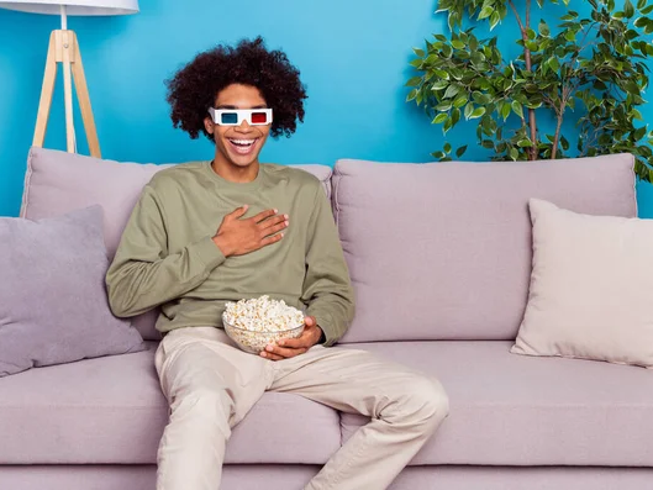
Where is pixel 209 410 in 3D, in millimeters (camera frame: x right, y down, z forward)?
(-225, 318, 1812)

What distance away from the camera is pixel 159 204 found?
2270 millimetres

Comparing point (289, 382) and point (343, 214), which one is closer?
point (289, 382)

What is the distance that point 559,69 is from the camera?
3.15 meters

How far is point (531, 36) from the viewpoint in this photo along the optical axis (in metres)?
3.06

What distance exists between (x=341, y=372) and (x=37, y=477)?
2.25ft

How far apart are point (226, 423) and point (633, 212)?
1.30 metres

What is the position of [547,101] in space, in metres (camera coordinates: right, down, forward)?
(0.74, -0.48, 3.15)

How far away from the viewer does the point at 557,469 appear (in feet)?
6.71

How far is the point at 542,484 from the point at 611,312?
45 centimetres

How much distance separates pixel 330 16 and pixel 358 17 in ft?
0.32

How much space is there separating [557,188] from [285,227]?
729mm

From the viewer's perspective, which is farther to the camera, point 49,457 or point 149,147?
point 149,147

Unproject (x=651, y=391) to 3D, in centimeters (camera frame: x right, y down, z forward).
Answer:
(70, 32, 204)

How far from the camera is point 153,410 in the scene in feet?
6.51

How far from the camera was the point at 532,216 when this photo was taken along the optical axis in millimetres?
2411

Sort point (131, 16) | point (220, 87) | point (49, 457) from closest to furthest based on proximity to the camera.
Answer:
point (49, 457) < point (220, 87) < point (131, 16)

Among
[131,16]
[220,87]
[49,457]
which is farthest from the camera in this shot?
[131,16]

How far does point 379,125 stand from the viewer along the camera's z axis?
3357 millimetres

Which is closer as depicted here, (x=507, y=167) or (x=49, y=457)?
(x=49, y=457)

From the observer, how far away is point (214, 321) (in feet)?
7.30

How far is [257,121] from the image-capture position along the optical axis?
233cm

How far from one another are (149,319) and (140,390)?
0.38 meters
